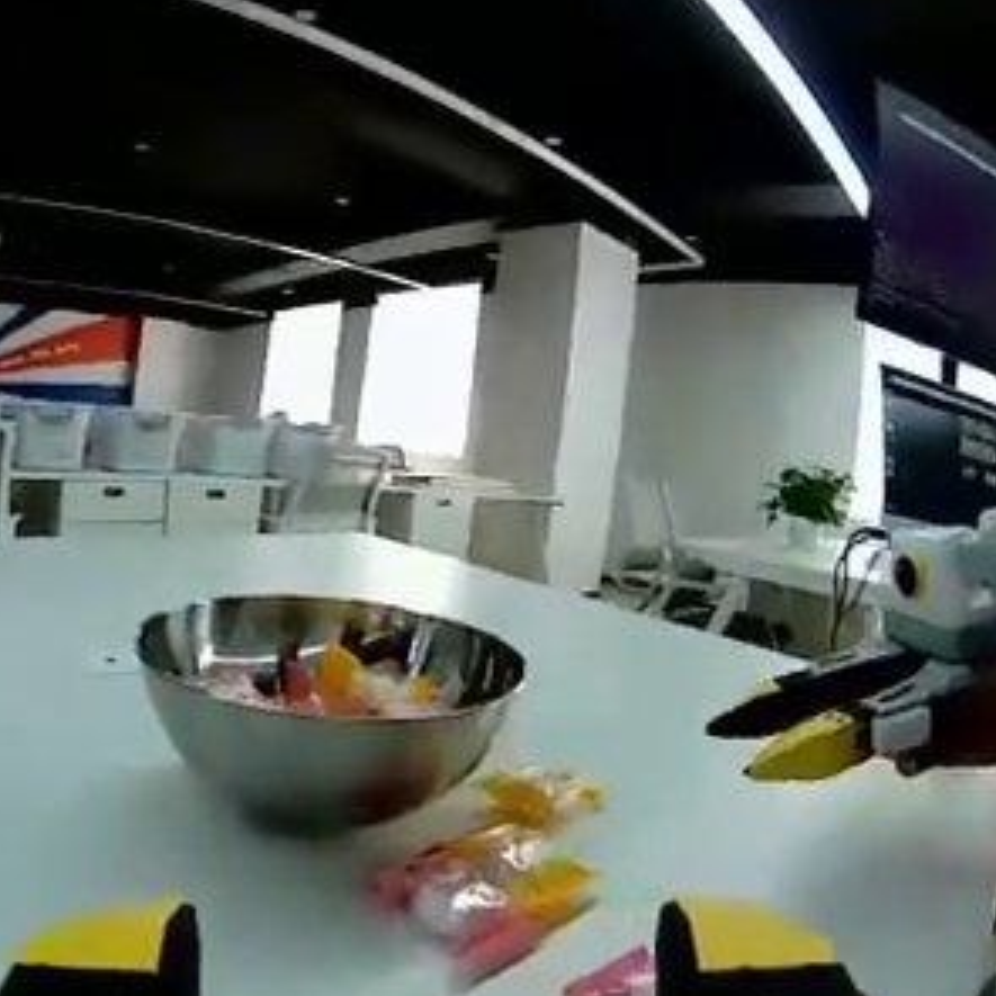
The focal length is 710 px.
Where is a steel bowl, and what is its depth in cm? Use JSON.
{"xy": [329, 761], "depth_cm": 27.7}
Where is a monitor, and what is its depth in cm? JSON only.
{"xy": [980, 254], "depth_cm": 70.9}
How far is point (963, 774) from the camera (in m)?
0.460
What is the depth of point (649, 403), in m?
5.065
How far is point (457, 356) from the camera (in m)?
5.368
